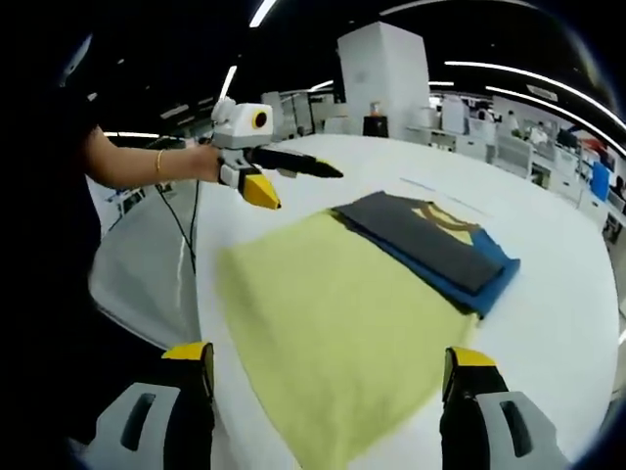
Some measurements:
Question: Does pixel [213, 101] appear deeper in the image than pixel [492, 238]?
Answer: Yes.

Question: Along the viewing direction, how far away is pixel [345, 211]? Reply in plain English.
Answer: About 39.9 centimetres from the camera.

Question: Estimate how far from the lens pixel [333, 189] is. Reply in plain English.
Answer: Estimated at 54.3 centimetres.

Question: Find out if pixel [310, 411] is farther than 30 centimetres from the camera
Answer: No.

